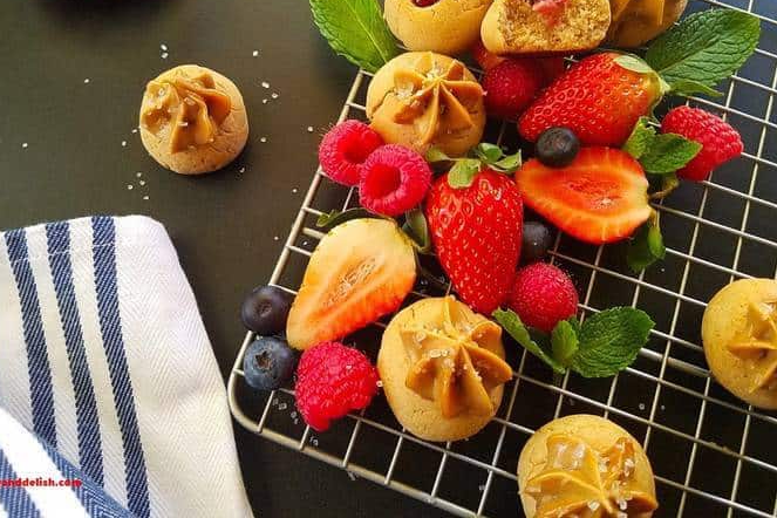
### So how far away from us is the spot at pixel (107, 396) in this picture? Use a full sentence.
The camera sees the spot at pixel (107, 396) at a depth of 36.1 cm.

### What's the depth of the peanut butter frosting swirl at (456, 360) in this frame? Use a full sentence.
From the viewpoint of this photo, the peanut butter frosting swirl at (456, 360) is 33.0 cm away.

### Give the depth of the mint sprig at (584, 340) relative to the camera. Use a full sentence.
The scene depth at the mint sprig at (584, 340) is 35.1 cm.

### What's the distance to the raspberry at (333, 383) from the camera position? Use a full sentence.
Looking through the camera, the raspberry at (333, 383) is about 33.8 cm away.

### Depth-wise, which is further back, the spot at pixel (70, 6) or the spot at pixel (497, 179)? Use a full sentence.
Looking at the spot at pixel (70, 6) and the spot at pixel (497, 179), the one further back is the spot at pixel (70, 6).

